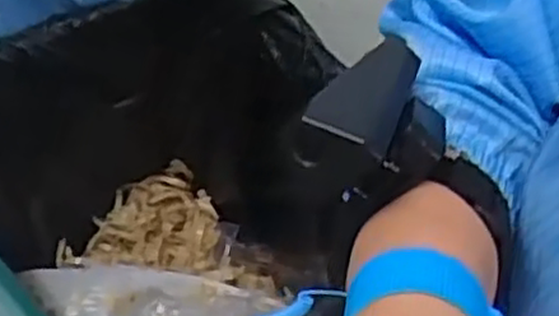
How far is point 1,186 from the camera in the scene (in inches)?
26.48

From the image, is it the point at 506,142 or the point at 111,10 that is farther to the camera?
the point at 111,10

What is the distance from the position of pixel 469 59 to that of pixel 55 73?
0.402 meters

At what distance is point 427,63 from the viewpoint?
325 millimetres

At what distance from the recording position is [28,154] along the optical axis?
66.7cm

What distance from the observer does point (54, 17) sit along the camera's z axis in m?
0.630

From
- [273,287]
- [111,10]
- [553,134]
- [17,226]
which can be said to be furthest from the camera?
[273,287]

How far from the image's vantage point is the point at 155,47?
2.142 ft

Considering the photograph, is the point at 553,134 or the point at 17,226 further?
the point at 17,226

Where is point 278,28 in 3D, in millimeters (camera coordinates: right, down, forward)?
(-1, -100, 624)

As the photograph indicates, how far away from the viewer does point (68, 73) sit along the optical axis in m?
0.635

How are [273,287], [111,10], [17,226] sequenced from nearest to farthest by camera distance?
[111,10] → [17,226] → [273,287]

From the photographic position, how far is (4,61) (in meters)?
0.595

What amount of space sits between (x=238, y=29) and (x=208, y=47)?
0.030m

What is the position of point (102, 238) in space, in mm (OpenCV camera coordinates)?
(-184, 84, 810)

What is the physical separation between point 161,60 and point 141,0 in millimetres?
50

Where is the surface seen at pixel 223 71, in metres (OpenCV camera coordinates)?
(-0.047, -0.070, 0.658)

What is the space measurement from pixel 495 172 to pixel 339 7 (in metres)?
1.540

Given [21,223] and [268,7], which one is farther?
[21,223]

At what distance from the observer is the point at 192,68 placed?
0.665 m

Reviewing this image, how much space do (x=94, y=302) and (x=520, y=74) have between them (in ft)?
1.708

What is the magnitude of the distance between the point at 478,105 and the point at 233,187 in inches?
18.76

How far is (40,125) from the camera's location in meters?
0.654
